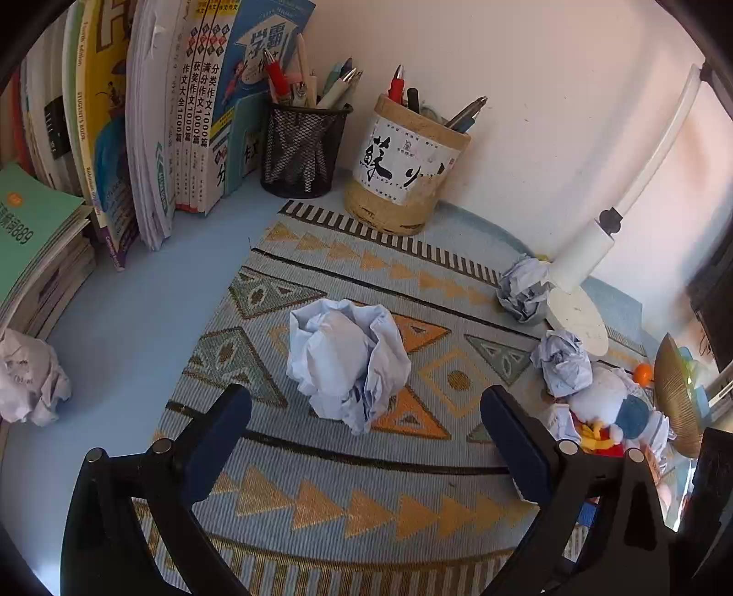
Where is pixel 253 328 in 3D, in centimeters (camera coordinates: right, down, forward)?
(-6.8, 1.4, 16.5)

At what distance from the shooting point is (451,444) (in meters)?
0.154

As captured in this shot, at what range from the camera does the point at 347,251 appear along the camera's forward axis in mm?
238

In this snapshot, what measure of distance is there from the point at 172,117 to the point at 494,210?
370 millimetres

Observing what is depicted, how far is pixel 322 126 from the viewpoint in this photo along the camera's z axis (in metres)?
0.222

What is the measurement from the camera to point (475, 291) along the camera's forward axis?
0.260 m

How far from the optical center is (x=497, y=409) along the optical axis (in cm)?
9.0

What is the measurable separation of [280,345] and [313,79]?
22.8cm

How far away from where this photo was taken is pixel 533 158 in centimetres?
26.6

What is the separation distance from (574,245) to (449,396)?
0.889 feet

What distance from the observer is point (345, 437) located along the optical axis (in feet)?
0.460

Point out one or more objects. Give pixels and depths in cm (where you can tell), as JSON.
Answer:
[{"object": "lamp", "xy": [591, 256], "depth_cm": 26.0}, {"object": "plush toy", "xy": [614, 412]}]

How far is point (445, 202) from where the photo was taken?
33.4 cm

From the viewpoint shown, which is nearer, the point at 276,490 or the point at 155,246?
the point at 276,490

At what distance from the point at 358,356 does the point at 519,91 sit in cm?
32.8

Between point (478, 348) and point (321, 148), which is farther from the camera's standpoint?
point (321, 148)

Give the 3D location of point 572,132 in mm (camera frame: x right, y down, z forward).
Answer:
(256, -212, 223)
